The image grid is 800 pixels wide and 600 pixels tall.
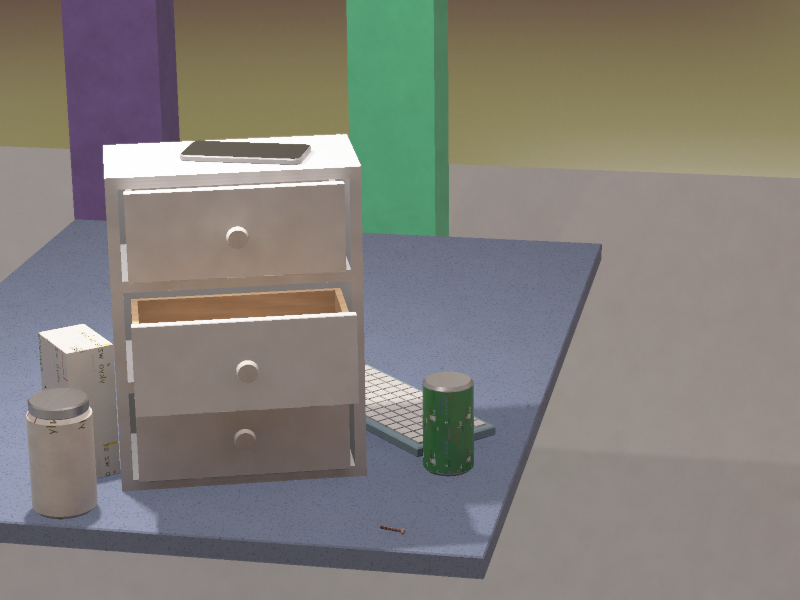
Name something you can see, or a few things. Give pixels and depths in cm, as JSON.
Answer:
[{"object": "phone", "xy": [246, 152], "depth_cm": 273.3}]

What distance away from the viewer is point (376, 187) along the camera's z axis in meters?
4.883

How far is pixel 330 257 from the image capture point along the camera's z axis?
2714 millimetres

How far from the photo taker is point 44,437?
2670mm

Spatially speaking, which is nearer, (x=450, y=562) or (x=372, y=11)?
(x=450, y=562)

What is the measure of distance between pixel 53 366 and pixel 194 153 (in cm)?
33.4

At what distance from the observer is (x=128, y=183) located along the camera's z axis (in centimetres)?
266.2

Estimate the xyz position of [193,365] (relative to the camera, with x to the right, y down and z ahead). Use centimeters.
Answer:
(-24.6, 7.8, 261.6)

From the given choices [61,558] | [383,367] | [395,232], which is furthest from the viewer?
[395,232]

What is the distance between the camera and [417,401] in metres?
3.026

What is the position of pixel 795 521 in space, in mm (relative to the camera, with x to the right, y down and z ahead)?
(829, 464, 4602)

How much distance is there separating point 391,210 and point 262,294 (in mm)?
2138

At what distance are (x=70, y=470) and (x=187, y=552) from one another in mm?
176

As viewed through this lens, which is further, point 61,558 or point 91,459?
point 61,558

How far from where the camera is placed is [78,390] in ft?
8.921

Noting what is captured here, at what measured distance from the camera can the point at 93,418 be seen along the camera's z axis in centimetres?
280.0

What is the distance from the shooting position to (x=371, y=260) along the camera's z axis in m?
3.694

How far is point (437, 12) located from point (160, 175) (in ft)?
7.197
